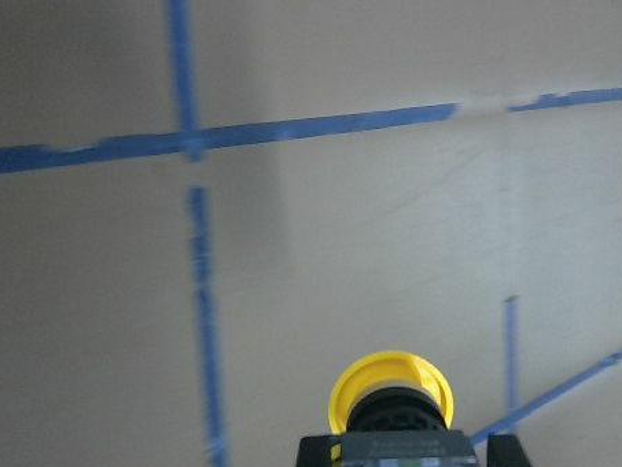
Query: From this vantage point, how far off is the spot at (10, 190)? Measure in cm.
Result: The camera is 26.4 cm from the spot at (10, 190).
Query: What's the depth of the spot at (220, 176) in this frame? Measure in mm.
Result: Looks like 311 mm.
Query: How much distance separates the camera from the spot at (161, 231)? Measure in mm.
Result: 298 mm.
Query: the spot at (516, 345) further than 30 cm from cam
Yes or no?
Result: yes
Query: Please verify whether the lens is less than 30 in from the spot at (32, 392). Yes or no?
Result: yes
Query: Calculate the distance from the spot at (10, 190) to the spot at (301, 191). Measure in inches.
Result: About 5.3 in apart.
